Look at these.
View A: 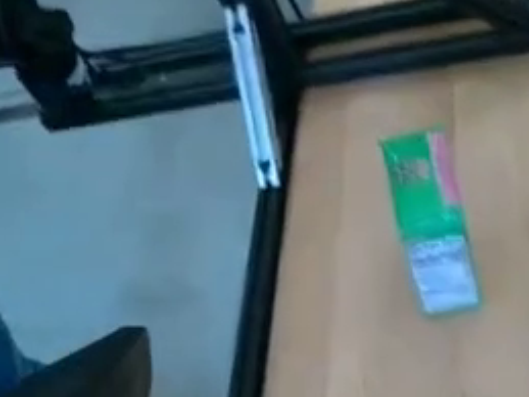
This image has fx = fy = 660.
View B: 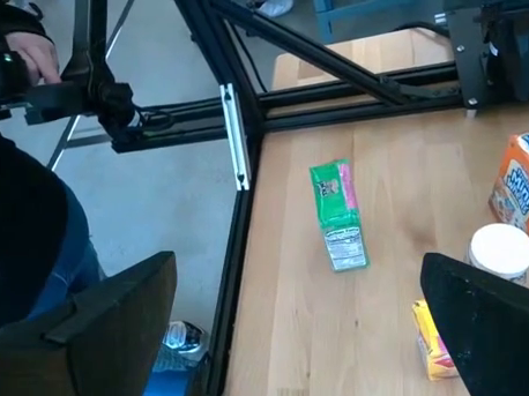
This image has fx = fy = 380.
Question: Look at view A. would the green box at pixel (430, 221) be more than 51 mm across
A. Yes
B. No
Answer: B

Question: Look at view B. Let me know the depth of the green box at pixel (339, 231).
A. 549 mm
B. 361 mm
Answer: B

